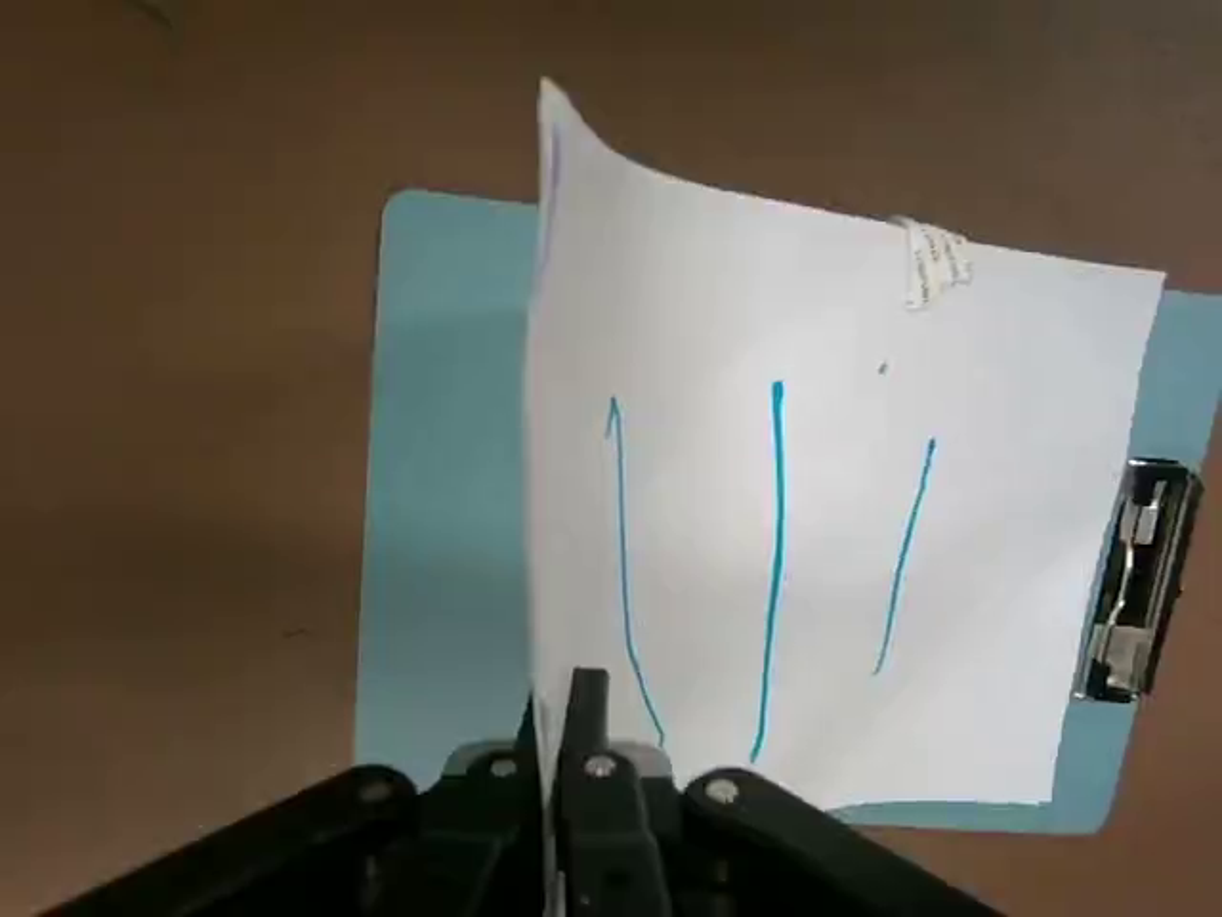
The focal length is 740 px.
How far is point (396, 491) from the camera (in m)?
0.261
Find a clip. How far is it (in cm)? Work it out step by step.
Position in the image: (1138, 581)
Endpoints: (1111, 701), (1168, 460)
Size in the image = √((1168 - 1111)² + (701 - 460)²) = 248 px
Real size ≈ 9.9 cm
Distance = focal length · real size / size in the image = 740 · 9.9 / 248 = 29.5 cm
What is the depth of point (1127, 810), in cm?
31.1
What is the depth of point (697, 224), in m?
0.250
